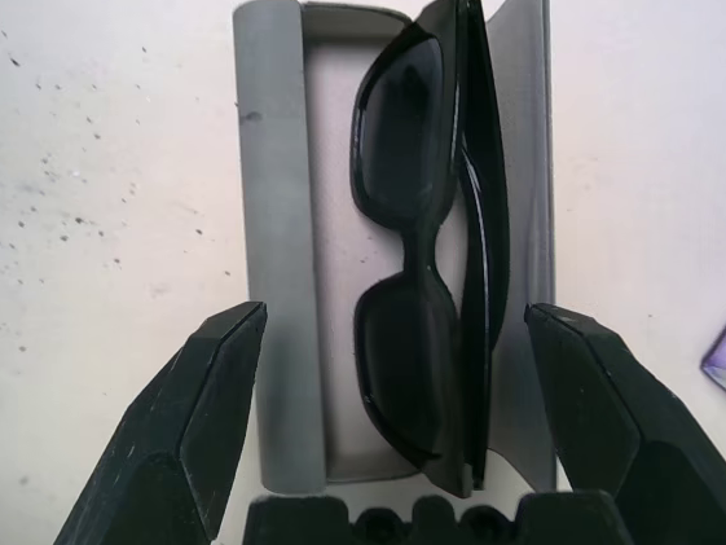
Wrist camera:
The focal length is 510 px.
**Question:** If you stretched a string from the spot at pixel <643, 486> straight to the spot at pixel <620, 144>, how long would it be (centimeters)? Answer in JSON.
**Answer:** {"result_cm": 15.0}

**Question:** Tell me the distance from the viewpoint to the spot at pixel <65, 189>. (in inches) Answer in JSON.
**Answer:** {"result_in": 6.4}

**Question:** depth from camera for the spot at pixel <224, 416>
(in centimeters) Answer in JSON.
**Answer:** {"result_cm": 9.4}

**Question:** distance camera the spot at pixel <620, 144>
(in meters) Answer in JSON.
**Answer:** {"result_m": 0.194}

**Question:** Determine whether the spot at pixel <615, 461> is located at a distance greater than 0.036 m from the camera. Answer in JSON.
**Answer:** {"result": true}

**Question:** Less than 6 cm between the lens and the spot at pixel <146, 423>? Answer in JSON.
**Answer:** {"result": false}

